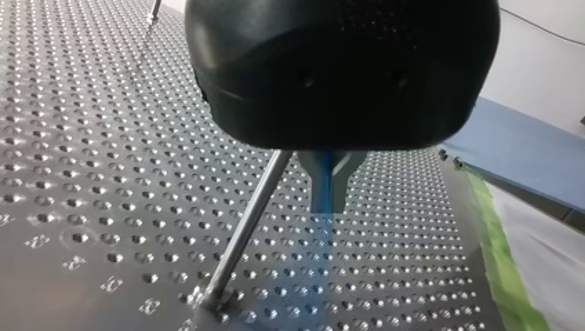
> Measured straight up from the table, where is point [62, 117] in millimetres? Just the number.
0
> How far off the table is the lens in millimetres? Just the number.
150
